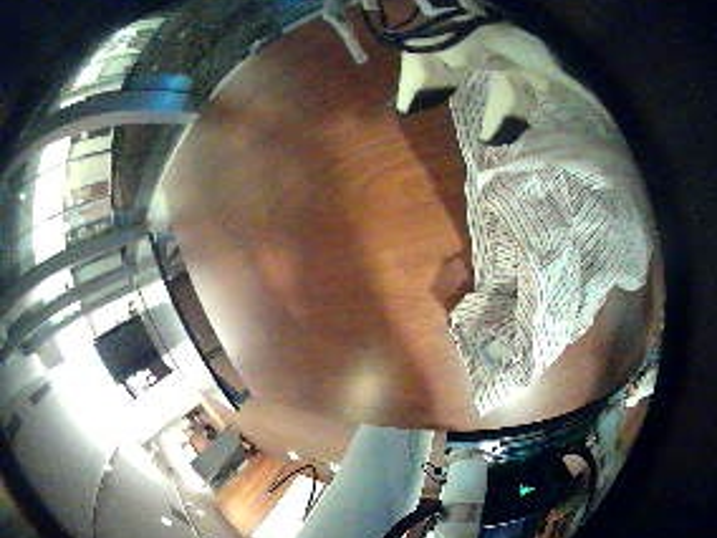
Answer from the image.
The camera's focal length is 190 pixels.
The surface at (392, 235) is 0.0 centimeters above the table.
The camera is 17.8 centimeters above the table.
